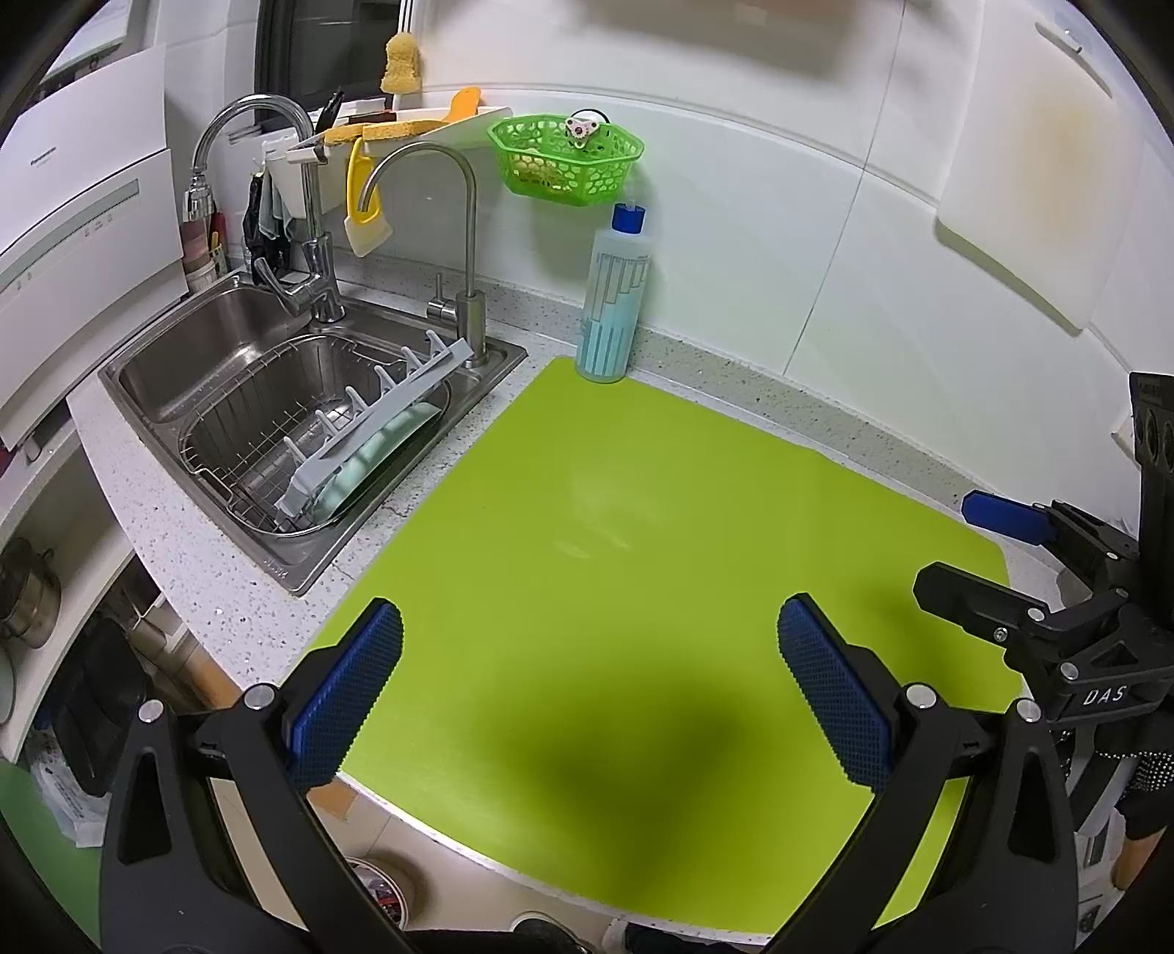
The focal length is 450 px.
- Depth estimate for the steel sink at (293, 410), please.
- 564 mm
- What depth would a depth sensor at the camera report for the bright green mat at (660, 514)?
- 412 mm
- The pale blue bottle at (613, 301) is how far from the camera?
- 455 mm
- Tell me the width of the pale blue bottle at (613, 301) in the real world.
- 61 mm
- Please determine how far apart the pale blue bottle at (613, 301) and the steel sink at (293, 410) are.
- 484 mm
